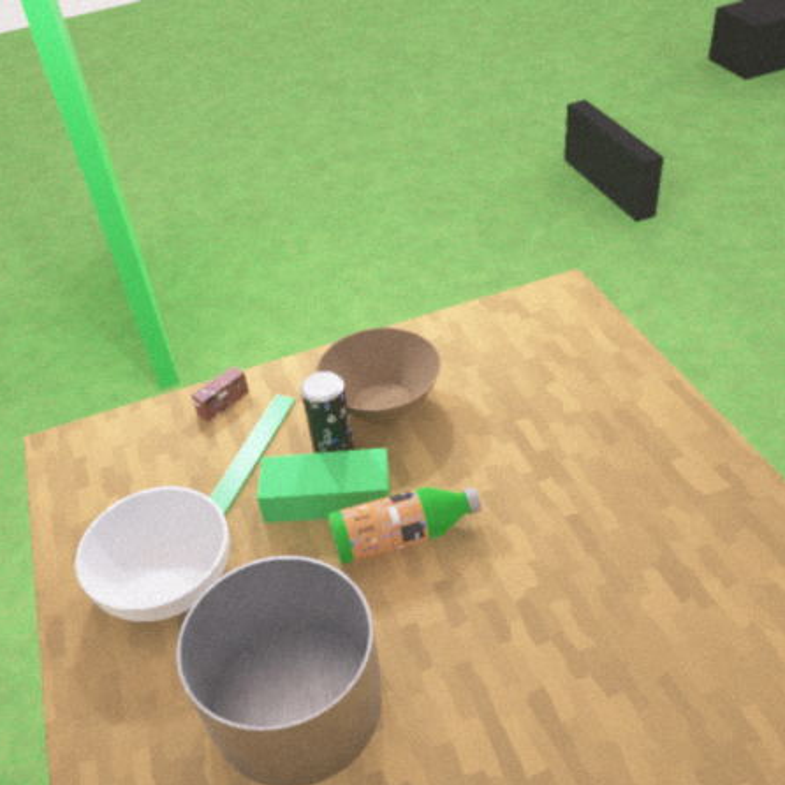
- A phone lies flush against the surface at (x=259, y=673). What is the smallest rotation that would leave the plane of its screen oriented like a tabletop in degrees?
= 0
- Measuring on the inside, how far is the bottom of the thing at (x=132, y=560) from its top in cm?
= 6.0
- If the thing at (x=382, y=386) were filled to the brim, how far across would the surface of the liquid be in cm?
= 16.3
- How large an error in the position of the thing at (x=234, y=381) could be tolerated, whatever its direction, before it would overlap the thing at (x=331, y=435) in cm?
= 16.9
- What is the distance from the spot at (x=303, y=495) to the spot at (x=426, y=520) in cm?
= 15.4
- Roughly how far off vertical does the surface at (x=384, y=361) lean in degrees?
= 36
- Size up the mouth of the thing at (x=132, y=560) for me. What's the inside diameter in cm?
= 16.8
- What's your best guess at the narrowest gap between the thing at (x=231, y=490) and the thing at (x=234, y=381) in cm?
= 4.5
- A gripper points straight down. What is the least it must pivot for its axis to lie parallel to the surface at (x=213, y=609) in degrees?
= 0
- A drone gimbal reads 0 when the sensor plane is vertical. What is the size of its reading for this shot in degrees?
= 42
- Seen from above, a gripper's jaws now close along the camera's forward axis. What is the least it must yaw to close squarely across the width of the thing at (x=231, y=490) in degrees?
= 70
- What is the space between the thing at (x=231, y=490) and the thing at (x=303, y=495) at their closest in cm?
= 2.9
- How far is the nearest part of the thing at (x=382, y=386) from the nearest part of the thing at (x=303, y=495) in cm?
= 5.0
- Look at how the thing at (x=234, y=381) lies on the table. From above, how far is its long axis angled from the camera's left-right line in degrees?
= 48
